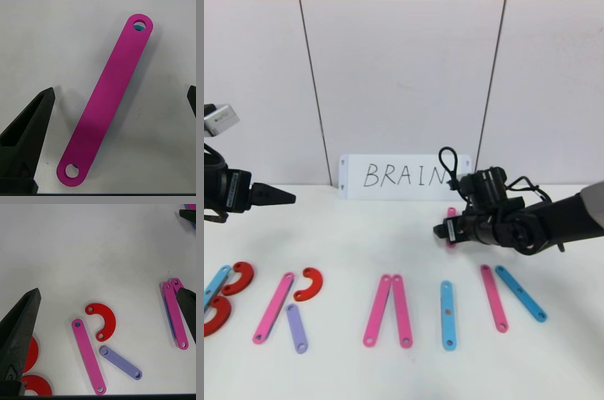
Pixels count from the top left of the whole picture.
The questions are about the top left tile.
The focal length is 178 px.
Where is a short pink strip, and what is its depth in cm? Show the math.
Pixel: (106, 101)
Edges: (65, 185), (144, 15)
Size in the image = √((144 − 65)² + (185 − 15)²) = 187 px
Actual size ≈ 13.2 cm
Distance = focal length × actual size / size in the image = 178 × 13.2 / 187 = 12.6 cm
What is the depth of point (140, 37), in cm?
13.0
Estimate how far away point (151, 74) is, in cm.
13.8
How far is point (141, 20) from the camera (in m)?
0.13
